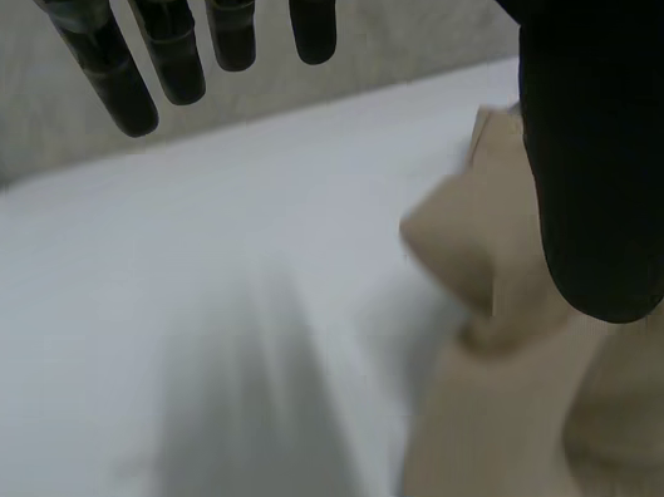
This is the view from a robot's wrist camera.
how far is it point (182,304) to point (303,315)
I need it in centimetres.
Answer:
9.8 cm
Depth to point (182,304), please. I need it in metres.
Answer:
0.368 m
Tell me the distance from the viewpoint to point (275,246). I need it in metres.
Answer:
0.418 m
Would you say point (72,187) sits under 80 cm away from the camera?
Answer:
Yes
